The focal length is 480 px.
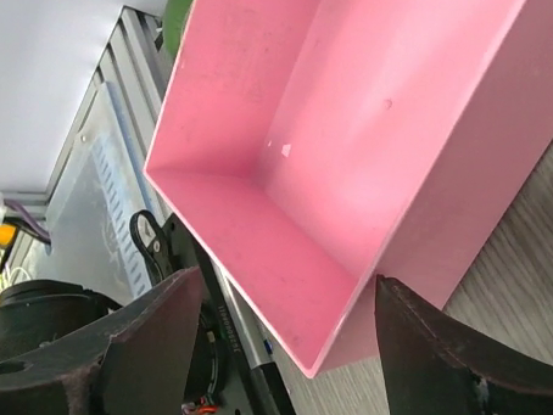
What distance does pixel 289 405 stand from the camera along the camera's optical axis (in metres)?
0.278

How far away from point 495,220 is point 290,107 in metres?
0.133

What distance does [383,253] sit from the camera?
5.46 inches

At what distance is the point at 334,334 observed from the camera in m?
0.151

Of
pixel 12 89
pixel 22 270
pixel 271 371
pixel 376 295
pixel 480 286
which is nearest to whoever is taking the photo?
pixel 376 295

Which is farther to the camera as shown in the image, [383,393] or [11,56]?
[11,56]

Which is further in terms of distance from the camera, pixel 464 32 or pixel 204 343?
pixel 204 343

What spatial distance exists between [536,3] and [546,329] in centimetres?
11.4

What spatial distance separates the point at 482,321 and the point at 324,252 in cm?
8.7

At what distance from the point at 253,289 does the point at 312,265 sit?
0.144 feet

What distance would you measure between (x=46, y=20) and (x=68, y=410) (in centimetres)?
43.8

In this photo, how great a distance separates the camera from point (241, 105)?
0.263 metres

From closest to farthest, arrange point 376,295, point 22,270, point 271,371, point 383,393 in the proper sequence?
point 376,295
point 383,393
point 271,371
point 22,270

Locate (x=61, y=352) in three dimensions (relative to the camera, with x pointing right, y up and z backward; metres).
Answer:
(-0.038, -0.026, -0.084)

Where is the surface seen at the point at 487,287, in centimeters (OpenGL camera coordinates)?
(8.4, -3.2, -18.5)

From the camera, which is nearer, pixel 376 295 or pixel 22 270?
pixel 376 295

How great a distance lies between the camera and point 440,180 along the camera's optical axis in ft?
0.444

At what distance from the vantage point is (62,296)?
24.2cm

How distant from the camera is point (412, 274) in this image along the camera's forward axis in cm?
16.0

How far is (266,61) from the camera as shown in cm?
25.6

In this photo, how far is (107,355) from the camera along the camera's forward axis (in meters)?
0.082

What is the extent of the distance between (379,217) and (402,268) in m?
0.072

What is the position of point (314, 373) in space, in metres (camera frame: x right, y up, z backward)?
(0.013, -0.055, -0.155)
